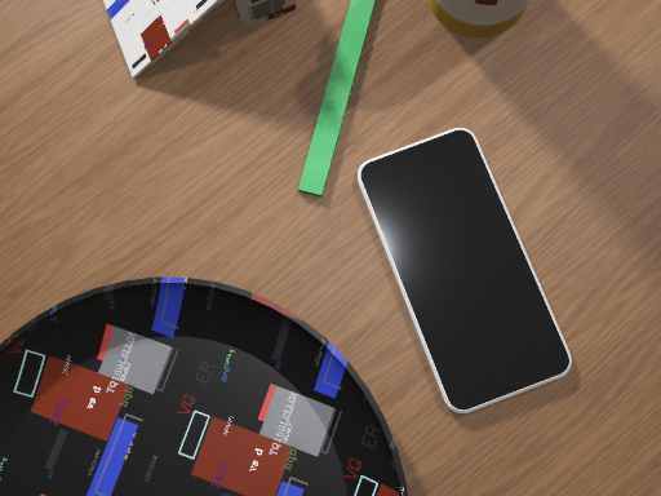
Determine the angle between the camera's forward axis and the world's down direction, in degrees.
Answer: About 11°
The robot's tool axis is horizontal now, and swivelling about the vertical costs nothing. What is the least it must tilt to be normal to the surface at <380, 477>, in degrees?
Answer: About 57°
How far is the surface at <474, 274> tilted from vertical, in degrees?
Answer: About 90°
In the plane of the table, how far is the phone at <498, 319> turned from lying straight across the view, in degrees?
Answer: About 70°
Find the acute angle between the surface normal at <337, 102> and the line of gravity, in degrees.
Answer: About 1°
